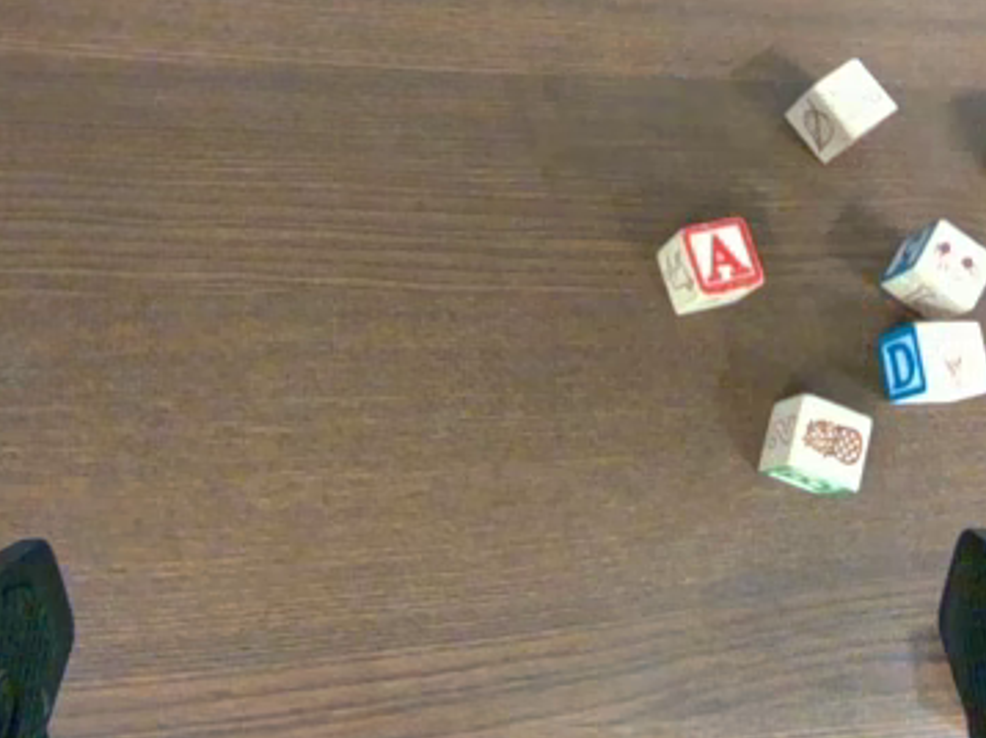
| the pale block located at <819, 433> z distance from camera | 0.354 metres. |
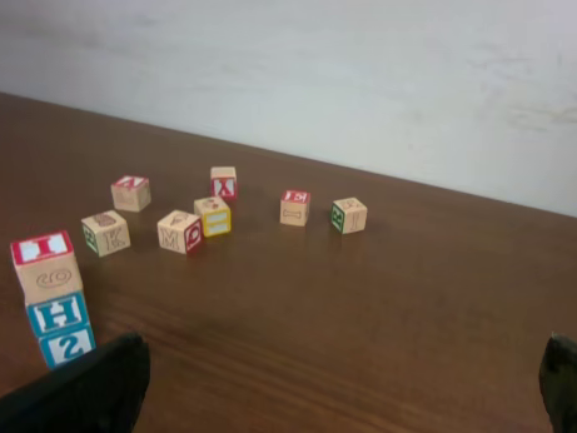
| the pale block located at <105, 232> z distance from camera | 0.383 metres. |
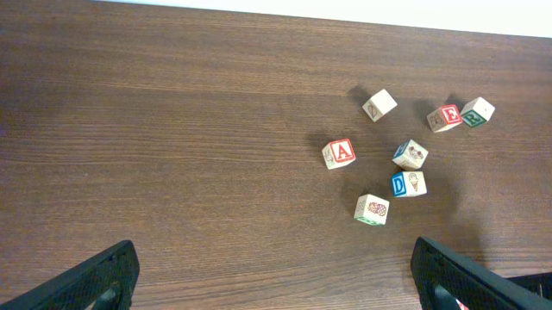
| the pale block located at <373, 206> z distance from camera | 0.354 metres. |
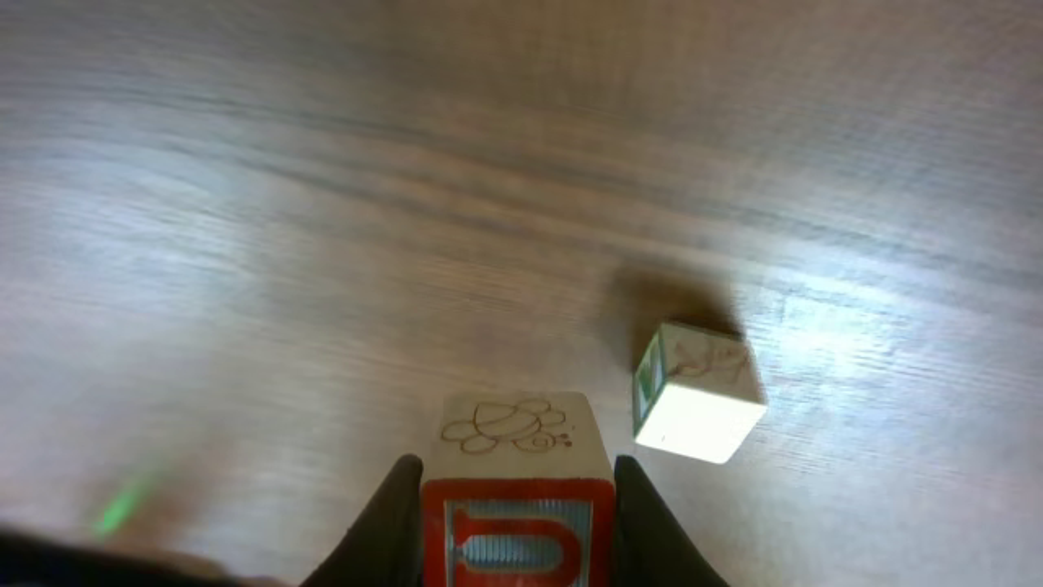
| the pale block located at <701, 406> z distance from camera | 0.159 metres. |
